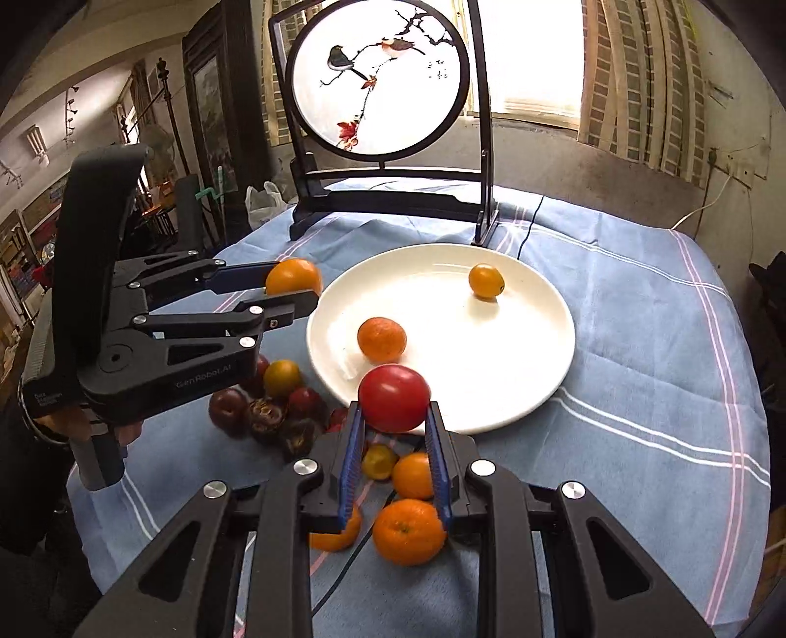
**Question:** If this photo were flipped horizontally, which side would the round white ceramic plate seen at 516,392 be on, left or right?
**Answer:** left

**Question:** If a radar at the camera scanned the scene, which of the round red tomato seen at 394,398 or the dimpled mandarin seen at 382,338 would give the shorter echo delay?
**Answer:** the round red tomato

